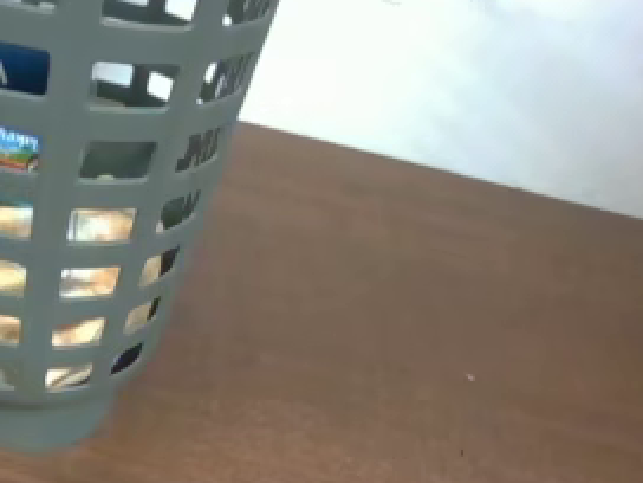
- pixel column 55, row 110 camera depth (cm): 18.7
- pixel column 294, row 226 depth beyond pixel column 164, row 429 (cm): 18.2
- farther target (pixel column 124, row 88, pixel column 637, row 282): pixel column 637, row 282
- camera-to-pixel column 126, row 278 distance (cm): 23.6
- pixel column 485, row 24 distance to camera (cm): 59.0
